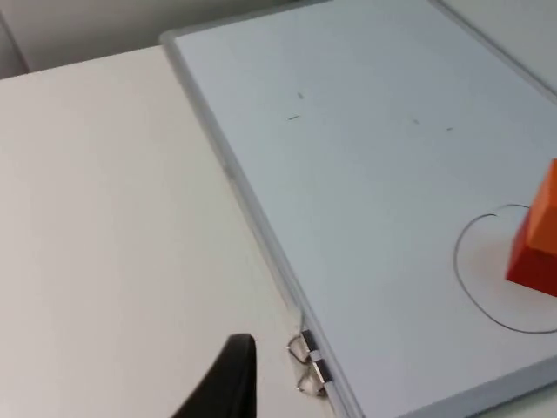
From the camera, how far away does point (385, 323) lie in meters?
0.44

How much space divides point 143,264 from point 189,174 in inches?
4.73

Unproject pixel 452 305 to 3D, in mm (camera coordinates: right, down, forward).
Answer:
(142, 72, 445)

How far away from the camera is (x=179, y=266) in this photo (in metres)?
0.49

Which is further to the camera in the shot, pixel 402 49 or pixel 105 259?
pixel 402 49

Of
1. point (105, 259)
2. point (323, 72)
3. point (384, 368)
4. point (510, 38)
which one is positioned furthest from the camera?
point (510, 38)

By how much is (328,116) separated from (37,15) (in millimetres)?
416

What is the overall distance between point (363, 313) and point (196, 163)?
0.25 m

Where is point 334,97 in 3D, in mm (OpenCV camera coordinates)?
(63, -143, 633)

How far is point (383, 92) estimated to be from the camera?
636 millimetres

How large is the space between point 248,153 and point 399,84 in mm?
212

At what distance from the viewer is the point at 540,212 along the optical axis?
393 millimetres

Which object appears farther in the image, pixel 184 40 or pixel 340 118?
pixel 184 40

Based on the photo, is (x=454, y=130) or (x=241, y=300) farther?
(x=454, y=130)

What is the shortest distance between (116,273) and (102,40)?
421mm

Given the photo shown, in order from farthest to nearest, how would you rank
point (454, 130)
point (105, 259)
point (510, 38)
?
point (510, 38) → point (454, 130) → point (105, 259)

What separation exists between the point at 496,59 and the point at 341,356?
0.46 metres

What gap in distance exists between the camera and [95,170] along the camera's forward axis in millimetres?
575

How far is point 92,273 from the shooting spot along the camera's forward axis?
0.48m

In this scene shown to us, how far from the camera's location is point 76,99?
65.9 cm

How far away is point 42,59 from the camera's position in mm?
753

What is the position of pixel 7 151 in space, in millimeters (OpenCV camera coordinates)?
(-305, -74, 599)

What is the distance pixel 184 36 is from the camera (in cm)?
73.6
